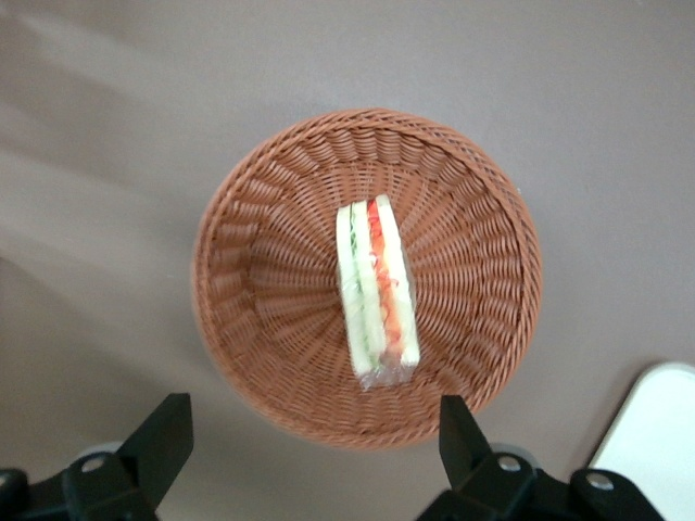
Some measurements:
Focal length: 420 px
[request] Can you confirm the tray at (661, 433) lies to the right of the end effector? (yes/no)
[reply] yes
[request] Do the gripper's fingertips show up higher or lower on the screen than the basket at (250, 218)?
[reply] lower
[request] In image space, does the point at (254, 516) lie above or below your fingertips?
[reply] below
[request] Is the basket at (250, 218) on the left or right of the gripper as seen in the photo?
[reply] left
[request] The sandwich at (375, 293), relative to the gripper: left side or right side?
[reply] right
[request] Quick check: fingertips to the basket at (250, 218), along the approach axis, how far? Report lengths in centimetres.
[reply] approximately 22.8 cm
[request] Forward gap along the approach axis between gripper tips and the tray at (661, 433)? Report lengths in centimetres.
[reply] approximately 23.5 cm
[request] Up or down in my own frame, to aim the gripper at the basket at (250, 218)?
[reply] up
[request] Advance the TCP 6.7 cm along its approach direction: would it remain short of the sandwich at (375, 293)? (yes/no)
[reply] yes
